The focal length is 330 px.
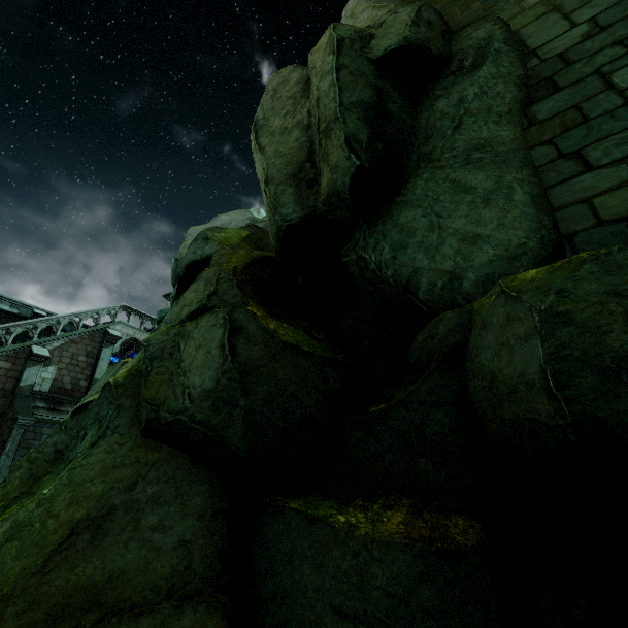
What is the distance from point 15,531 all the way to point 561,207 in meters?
8.27

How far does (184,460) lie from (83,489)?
131 centimetres

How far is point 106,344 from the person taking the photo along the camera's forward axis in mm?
19882

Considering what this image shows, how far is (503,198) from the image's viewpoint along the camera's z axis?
481 cm

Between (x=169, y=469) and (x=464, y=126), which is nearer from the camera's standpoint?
(x=169, y=469)

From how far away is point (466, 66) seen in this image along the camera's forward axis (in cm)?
652

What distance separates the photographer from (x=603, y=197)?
427 cm

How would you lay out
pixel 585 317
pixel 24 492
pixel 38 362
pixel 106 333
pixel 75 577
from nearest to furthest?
1. pixel 585 317
2. pixel 75 577
3. pixel 24 492
4. pixel 38 362
5. pixel 106 333

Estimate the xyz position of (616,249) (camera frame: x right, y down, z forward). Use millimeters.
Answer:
(2340, -506, 2539)

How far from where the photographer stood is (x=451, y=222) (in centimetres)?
492

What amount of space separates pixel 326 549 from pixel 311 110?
7.54 meters

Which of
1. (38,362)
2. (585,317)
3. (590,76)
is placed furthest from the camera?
(38,362)

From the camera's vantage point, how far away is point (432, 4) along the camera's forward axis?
26.8 feet

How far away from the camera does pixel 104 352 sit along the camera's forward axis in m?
19.7

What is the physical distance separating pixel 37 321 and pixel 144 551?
18395 mm

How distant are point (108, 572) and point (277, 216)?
5.77m

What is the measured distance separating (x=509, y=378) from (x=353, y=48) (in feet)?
23.3

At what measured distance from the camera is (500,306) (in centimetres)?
296

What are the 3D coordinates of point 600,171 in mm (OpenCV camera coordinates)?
(3877, -1930, 4419)

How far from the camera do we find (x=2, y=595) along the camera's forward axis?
3.57 metres

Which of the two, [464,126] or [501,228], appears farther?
[464,126]

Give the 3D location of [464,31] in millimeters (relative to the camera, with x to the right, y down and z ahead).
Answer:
(3238, -6088, 6995)

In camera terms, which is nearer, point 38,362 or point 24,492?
point 24,492
